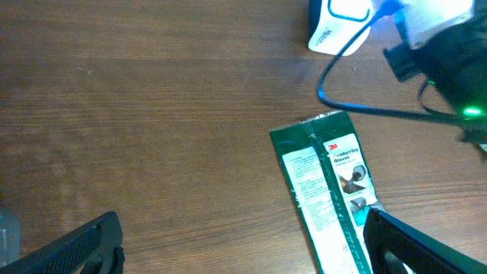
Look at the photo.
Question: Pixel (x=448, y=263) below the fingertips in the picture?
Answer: Yes.

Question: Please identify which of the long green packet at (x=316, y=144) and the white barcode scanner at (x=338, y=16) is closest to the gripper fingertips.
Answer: It would be the long green packet.

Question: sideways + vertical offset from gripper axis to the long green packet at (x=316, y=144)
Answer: To line the gripper up with the long green packet at (x=316, y=144) in its own frame, it should move 11.2 cm right and 10.5 cm down.

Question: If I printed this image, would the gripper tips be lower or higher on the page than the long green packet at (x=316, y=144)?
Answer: The gripper tips are lower in the image.

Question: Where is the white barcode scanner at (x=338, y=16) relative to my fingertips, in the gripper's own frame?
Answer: Move 14.7 cm right, 7.4 cm up and 35.6 cm forward.

